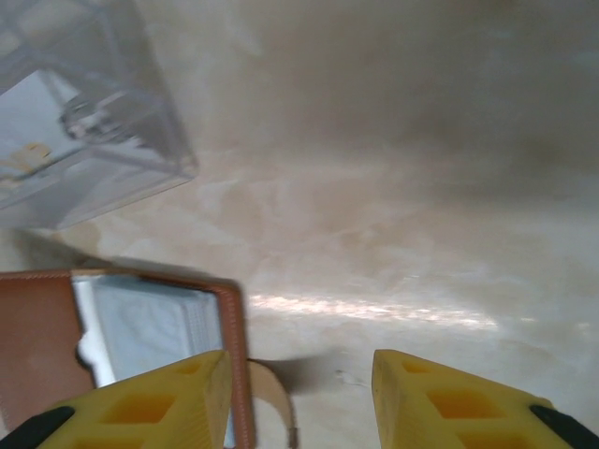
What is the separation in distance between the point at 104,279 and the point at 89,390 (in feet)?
0.256

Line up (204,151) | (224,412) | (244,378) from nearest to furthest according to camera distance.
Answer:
(224,412) < (204,151) < (244,378)

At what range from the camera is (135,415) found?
0.070 metres

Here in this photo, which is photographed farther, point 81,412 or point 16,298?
point 16,298

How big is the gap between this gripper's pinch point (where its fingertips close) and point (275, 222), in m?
0.074

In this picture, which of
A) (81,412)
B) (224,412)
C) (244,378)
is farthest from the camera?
(244,378)

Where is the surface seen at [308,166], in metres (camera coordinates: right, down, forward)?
(0.003, -0.024, 0.143)

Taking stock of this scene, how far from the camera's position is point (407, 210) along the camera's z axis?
135mm

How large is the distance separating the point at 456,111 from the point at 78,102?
16.4 centimetres

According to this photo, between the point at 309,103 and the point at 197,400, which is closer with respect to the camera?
the point at 197,400

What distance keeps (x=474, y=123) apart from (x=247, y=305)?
0.399ft

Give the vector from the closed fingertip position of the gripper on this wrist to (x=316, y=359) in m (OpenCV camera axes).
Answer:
(0.007, 0.025, 0.077)

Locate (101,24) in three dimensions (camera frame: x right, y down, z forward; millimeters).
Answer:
(-84, -87, 155)

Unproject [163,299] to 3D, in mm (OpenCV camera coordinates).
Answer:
(-65, 34, 174)

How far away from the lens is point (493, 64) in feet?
0.368

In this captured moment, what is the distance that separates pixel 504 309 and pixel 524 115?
6.8 centimetres

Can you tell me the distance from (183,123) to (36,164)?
0.325 ft

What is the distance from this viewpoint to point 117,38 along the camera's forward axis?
0.506 ft

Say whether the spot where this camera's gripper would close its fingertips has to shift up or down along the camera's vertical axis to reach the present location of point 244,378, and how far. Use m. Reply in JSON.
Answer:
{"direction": "down", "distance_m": 0.040}

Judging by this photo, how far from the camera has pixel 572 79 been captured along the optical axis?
0.107 m

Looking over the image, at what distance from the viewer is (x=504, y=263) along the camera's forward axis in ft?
0.423

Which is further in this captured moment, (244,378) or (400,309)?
(244,378)

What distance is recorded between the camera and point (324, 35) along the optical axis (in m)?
0.126

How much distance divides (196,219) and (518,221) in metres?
0.130

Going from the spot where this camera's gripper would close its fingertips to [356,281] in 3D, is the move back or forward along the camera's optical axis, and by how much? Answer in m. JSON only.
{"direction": "forward", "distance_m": 0.058}

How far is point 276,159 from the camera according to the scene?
147 mm

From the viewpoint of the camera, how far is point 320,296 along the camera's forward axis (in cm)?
15.9
